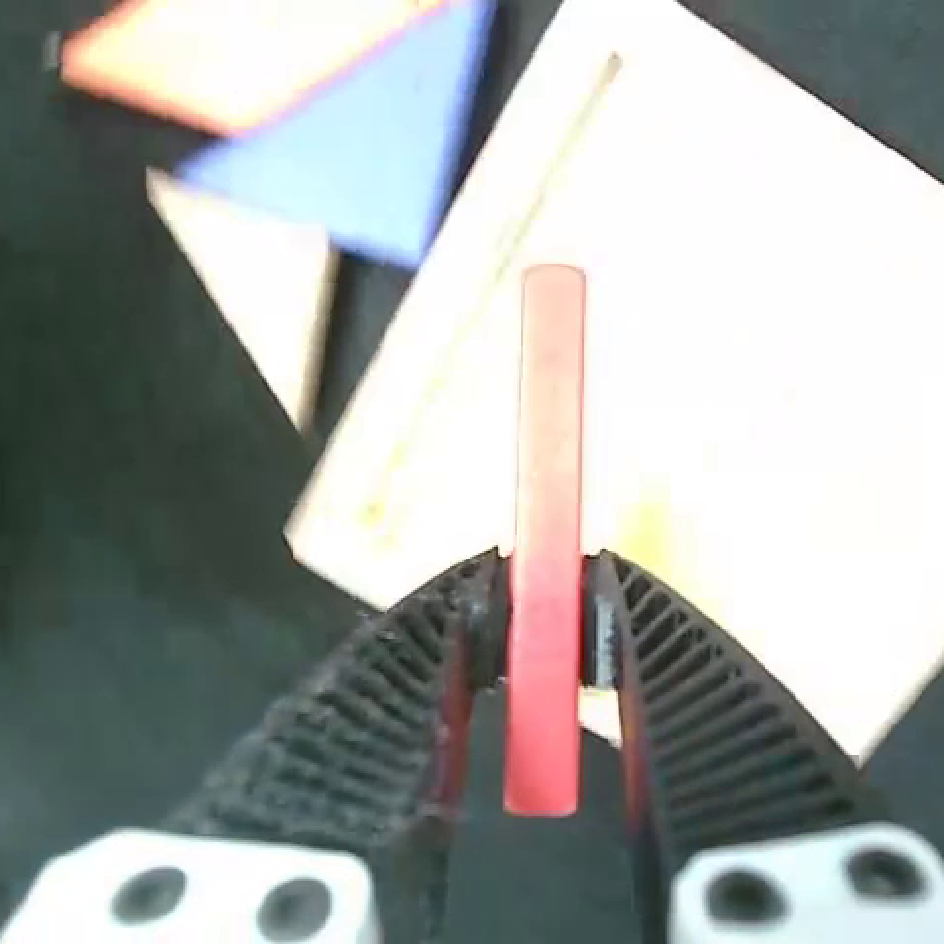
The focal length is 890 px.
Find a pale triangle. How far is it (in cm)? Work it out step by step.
Pixel: (262, 284)
Opposite edges: (217, 305), (324, 235)
Size in the image = √((324 - 217)² + (305 - 235)²) = 128 px
True size ≈ 2.5 cm
Distance from the camera = focal length × true size / size in the image = 890 × 2.5 / 128 = 17.4 cm
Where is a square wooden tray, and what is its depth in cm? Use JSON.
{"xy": [805, 392], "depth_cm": 16.9}
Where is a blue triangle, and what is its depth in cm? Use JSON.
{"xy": [354, 148], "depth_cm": 15.6}
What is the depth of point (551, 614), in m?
0.120
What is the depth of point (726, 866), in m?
0.076
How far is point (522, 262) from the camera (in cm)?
16.4
